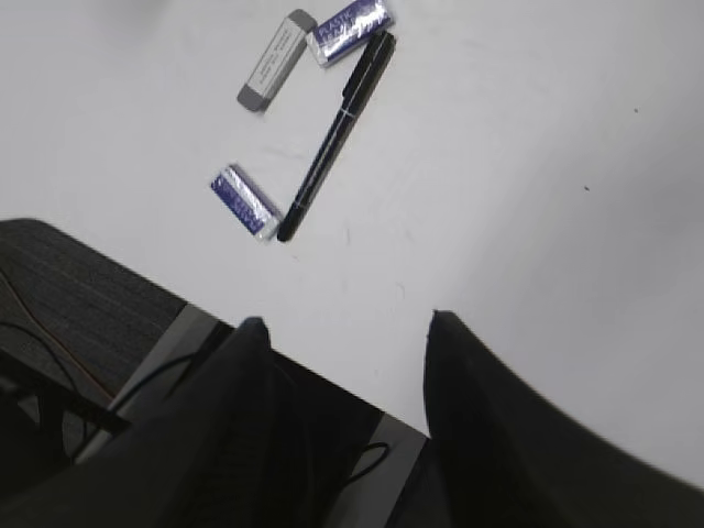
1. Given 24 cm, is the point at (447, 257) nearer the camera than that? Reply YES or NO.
NO
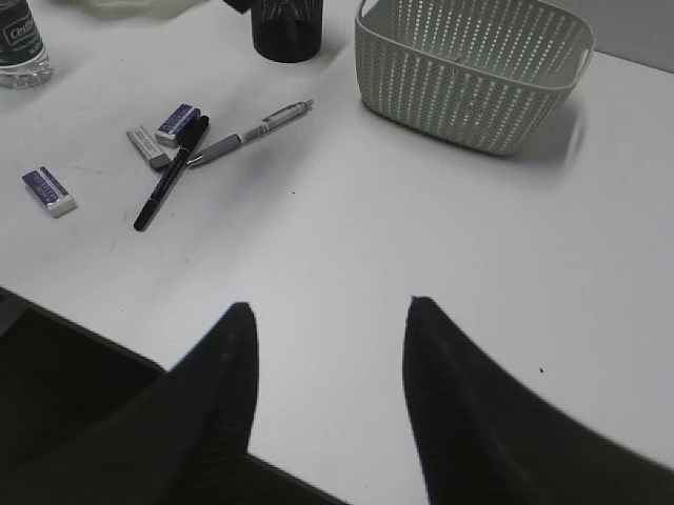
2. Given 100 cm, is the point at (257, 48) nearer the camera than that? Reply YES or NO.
YES
